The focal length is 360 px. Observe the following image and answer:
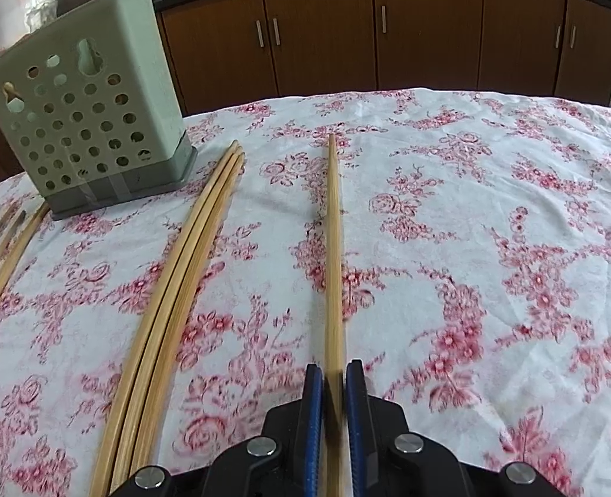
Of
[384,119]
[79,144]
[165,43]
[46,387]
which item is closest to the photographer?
[46,387]

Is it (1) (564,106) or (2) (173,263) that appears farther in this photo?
(1) (564,106)

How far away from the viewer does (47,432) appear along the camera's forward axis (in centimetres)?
12.0

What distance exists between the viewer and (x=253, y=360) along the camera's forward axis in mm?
139

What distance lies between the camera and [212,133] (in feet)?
0.98

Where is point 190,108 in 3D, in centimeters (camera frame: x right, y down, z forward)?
(-46.8, -57.0, 134.3)

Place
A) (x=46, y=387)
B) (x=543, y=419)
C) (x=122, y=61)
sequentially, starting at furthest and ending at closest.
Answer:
(x=122, y=61) → (x=46, y=387) → (x=543, y=419)

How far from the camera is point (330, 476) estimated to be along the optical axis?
3.91 inches

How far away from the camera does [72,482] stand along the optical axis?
0.341ft

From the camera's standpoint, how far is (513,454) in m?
0.09

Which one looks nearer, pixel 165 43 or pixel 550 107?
pixel 550 107

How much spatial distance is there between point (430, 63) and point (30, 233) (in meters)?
1.38

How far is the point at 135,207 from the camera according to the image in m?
0.23

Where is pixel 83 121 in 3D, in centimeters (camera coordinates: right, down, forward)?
(-14.7, -8.7, 19.7)

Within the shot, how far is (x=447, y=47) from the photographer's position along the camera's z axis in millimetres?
1154

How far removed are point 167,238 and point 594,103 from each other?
186.9 cm

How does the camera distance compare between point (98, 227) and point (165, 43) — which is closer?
point (98, 227)

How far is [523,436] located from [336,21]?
134.7 cm

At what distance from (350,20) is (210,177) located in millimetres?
1189

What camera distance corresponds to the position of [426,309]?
144 millimetres

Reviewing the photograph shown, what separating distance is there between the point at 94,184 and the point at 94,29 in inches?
4.54

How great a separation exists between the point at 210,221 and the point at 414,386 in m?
0.14

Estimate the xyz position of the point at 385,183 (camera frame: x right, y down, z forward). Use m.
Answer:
(0.048, -0.040, 0.214)
